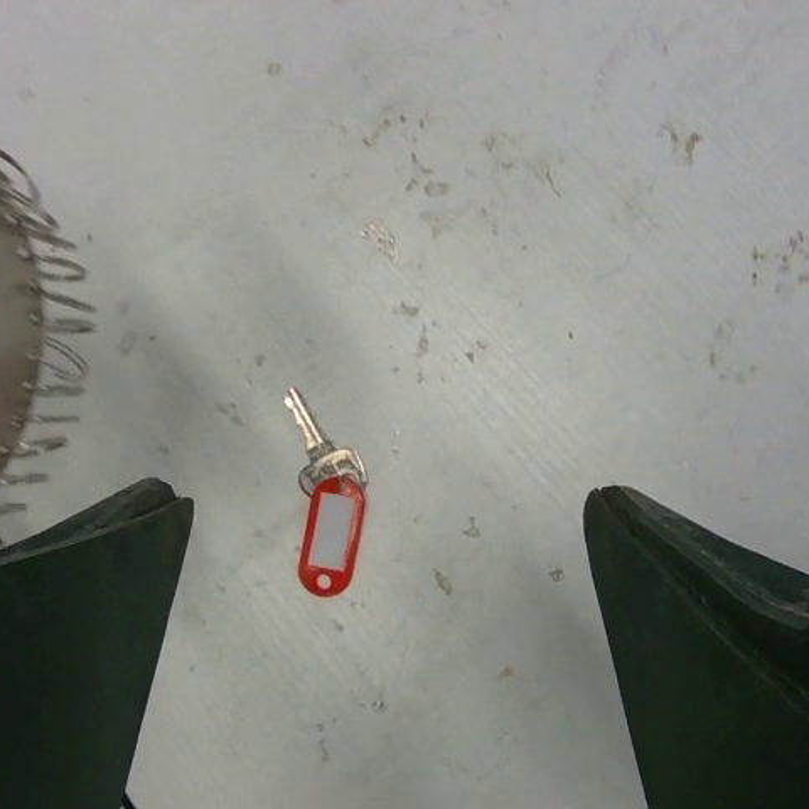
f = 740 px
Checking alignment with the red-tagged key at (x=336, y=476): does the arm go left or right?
Easy: left.
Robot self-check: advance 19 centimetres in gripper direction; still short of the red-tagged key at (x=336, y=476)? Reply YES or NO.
NO
